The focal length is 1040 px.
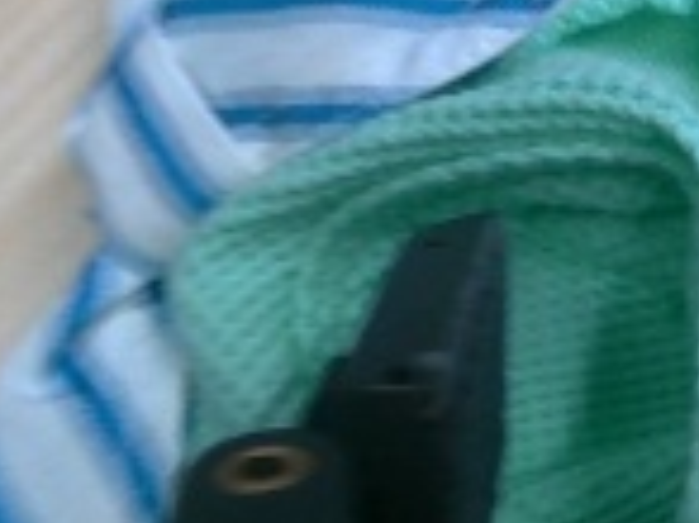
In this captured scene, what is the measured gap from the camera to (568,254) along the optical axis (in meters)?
0.119

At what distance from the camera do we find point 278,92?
145 millimetres

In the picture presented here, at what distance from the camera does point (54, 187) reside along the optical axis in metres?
0.162

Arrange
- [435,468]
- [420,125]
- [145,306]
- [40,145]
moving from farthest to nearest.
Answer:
[40,145]
[145,306]
[420,125]
[435,468]

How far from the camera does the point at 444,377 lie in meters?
0.076

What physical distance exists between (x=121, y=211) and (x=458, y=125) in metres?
0.049

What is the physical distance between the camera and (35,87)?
0.170m

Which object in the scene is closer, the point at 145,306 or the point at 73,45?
the point at 145,306

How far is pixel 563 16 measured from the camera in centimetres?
14.3

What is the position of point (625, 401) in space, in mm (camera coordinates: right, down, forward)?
(31, 16, 114)

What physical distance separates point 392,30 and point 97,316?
0.053m

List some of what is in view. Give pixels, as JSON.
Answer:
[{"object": "green cloth", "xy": [663, 173]}]

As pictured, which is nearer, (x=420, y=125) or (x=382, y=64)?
(x=420, y=125)

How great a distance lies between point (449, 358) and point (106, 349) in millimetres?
62

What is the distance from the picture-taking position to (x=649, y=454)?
0.110 metres

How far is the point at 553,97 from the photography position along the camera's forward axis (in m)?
0.108

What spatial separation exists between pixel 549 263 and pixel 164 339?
46 mm

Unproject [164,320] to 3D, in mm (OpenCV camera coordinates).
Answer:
(-21, 7, 131)
